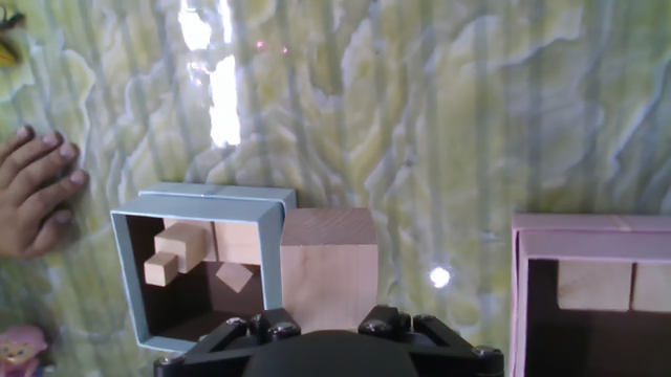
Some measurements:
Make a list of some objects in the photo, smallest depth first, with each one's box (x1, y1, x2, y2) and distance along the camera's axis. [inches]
light blue box: [111, 182, 296, 352]; 16.3 in
pink box: [508, 214, 671, 377]; 17.0 in
yellow black toy: [0, 5, 25, 67]; 18.6 in
pink toy figure: [0, 325, 47, 377]; 23.2 in

